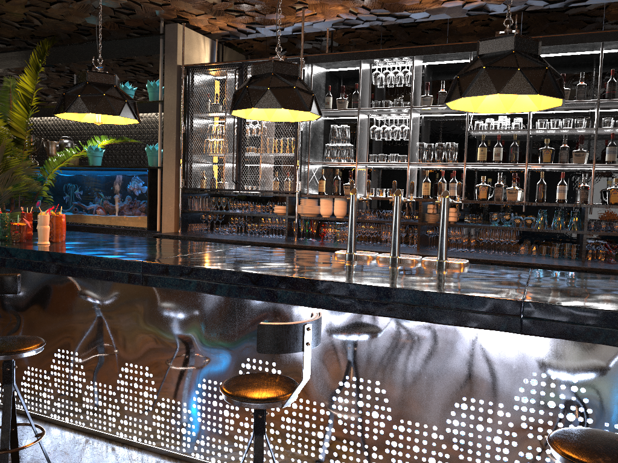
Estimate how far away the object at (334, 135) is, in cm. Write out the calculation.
Endpoints: (334, 124), (334, 143)
Actual span: about 21.7 cm
Span in the image = 143 - 124 = 19 px
Focal length: about 540 px
Distance = focal length * actual span / span in the image = 540 * 21.7 / 19 = 616.7 cm
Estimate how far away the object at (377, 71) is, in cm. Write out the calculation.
Endpoints: (377, 60), (376, 85)
Actual span: about 27.4 cm
Span in the image = sqrt((377 - 376)^2 + (85 - 60)^2) = 25 px
Distance = focal length * actual span / span in the image = 540 * 27.4 / 25 = 591.8 cm
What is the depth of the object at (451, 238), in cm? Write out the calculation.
Endpoints: (451, 226), (451, 249)
Actual span: about 22.7 cm
Span in the image = 249 - 226 = 23 px
Distance = focal length * actual span / span in the image = 540 * 22.7 / 23 = 533.0 cm
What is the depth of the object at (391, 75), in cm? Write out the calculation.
Endpoints: (390, 65), (390, 87)
Actual span: about 23.7 cm
Span in the image = 87 - 65 = 22 px
Distance = focal length * actual span / span in the image = 540 * 23.7 / 22 = 581.7 cm
